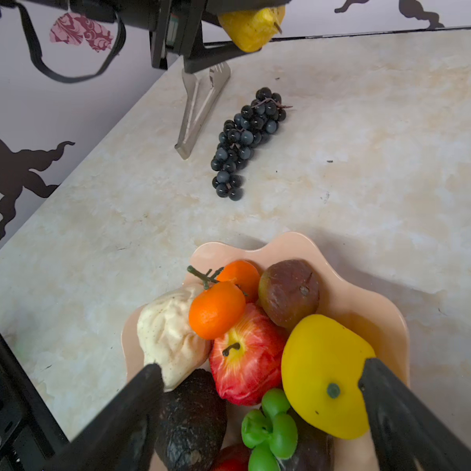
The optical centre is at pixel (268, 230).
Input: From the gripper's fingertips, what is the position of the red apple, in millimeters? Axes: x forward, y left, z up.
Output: (100, 10, -43)
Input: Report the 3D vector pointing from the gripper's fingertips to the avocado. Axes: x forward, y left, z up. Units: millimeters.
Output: (85, 45, -73)
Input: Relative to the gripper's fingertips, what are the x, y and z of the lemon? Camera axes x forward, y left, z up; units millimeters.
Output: (56, -37, -27)
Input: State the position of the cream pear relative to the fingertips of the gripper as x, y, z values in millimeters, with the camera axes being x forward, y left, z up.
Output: (104, 68, -28)
